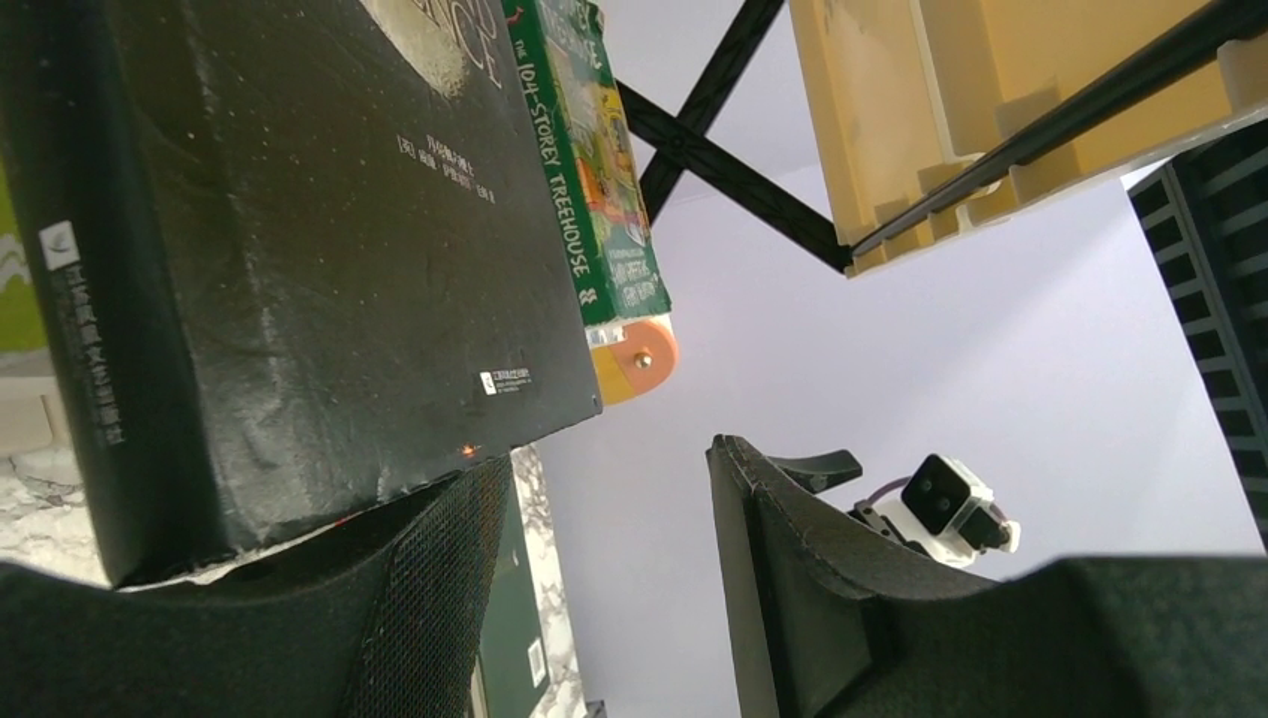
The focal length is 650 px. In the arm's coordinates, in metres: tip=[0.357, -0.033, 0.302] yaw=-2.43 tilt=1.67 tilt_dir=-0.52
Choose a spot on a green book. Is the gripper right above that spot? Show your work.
Green book: at (543, 30)
Spot straight below the gripper: (550, 462)
Gap right in the picture ≈ -0.084 m
Gap up in the picture ≈ 0.212 m
Picture right, in the arm's axes = (cos(yaw), sin(yaw)) = (cos(-2.43), sin(-2.43)) = (-0.757, -0.653)
Picture up, in the arm's axes = (-sin(yaw), cos(yaw)) = (0.653, -0.757)
Move = gap right × picture right + gap up × picture up = -0.084 × (-0.757, -0.653) + 0.212 × (0.653, -0.757) = (0.202, -0.106) m
Goal = tip + move = (0.357, -0.033) + (0.202, -0.106) = (0.559, -0.139) m
Length of the move = √(0.202² + (-0.106)²) = 0.228 m
Lined up (within 0.02 m)? 0.228 ≥ 0.02, so no
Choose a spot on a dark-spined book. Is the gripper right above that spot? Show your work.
Dark-spined book: at (287, 228)
Spot straight below the gripper: (550, 462)
Gap right in the picture ≈ -0.072 m
Gap up in the picture ≈ -0.034 m (measured in the arm's xy plane; from this camera angle, the point appears above the landing spot)
Picture right, in the arm's axes = (cos(yaw), sin(yaw)) = (cos(-2.43), sin(-2.43)) = (-0.757, -0.653)
Picture up, in the arm's axes = (-sin(yaw), cos(yaw)) = (0.653, -0.757)
Move = gap right × picture right + gap up × picture up = -0.072 × (-0.757, -0.653) + (-0.034) × (0.653, -0.757) = (0.032, 0.073) m
Goal = tip + move = (0.357, -0.033) + (0.032, 0.073) = (0.389, 0.040) m
Length of the move = √(0.032² + 0.073²) = 0.080 m
Lined up (within 0.02 m)? 0.080 ≥ 0.02, so no
